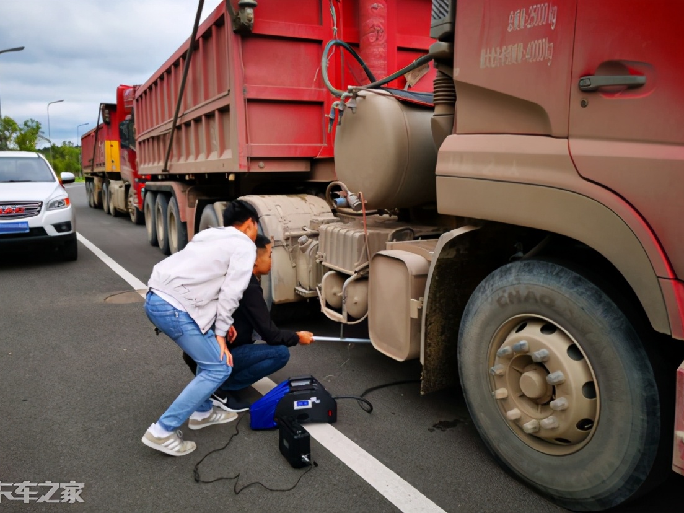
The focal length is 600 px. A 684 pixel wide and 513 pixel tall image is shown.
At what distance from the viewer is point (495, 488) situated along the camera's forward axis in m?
2.78

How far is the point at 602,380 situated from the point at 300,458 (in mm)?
1500

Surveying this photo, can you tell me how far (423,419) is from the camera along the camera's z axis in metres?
3.55

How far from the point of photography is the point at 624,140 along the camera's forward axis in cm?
212

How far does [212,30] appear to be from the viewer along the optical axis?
6079 mm

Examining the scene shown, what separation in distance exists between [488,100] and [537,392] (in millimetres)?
1313

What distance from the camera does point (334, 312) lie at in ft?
14.4

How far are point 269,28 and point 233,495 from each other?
4.07m

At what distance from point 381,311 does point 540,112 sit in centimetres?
154

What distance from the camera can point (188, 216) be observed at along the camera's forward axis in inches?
324

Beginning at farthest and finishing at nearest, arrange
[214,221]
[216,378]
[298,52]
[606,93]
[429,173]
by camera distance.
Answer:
[214,221] → [298,52] → [429,173] → [216,378] → [606,93]

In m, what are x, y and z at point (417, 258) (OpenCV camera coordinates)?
(0.42, 0.01, 3.36)

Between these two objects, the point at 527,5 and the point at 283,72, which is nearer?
the point at 527,5

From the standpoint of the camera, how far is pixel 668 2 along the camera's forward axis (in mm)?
1940

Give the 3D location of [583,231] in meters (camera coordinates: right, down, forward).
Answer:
(0.92, -0.10, 2.25)

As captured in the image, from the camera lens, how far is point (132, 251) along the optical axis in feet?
34.3

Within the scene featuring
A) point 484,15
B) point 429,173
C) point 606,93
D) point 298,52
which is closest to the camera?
point 606,93

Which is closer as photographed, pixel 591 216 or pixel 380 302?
pixel 591 216

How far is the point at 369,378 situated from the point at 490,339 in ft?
5.43

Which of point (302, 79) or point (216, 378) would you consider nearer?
point (216, 378)

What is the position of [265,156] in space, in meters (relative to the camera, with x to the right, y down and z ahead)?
(-0.72, -0.95, 5.65)

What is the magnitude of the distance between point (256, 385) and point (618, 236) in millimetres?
2736

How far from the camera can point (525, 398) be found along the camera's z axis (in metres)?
2.61
